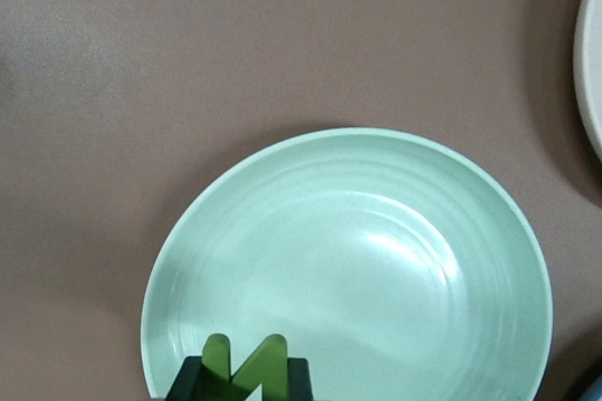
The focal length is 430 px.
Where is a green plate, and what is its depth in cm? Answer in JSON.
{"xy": [392, 249], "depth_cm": 22.1}
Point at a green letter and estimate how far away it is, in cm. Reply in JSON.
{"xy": [244, 374], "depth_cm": 15.0}
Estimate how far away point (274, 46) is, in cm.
20.7
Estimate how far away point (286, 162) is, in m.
0.196
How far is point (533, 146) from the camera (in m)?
0.223
